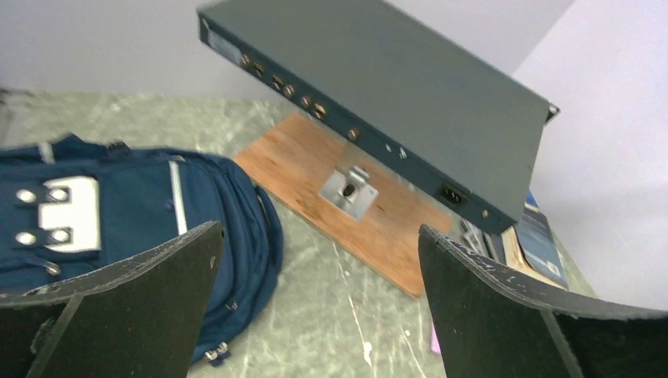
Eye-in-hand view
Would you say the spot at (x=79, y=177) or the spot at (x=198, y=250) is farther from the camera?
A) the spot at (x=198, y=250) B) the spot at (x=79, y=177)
B
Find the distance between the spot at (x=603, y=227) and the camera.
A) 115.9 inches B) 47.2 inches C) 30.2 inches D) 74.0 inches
C
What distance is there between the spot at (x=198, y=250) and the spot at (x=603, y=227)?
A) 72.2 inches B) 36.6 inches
B
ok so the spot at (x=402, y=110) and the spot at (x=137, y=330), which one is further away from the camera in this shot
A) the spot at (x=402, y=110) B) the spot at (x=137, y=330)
A
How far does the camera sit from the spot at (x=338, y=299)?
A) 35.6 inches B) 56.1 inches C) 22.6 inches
C
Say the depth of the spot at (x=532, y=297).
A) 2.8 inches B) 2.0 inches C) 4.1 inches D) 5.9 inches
A
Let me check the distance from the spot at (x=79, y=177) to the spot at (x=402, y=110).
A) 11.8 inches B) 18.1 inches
B
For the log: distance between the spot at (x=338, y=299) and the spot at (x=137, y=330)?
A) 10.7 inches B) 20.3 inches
B
